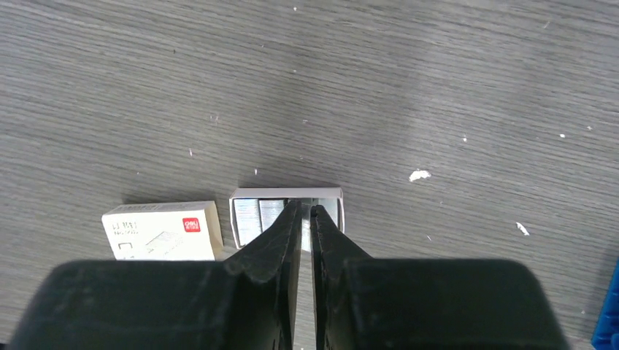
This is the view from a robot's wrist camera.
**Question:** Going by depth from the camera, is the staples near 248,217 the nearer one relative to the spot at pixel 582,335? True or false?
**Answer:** true

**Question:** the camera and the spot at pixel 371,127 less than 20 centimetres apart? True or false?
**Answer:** true

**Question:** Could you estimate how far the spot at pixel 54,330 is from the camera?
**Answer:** 3.0 centimetres

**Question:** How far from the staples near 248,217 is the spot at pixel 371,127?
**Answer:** 7.7 centimetres

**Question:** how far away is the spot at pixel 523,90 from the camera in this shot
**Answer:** 14.3 centimetres

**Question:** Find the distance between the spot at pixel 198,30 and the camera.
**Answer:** 14.2 centimetres

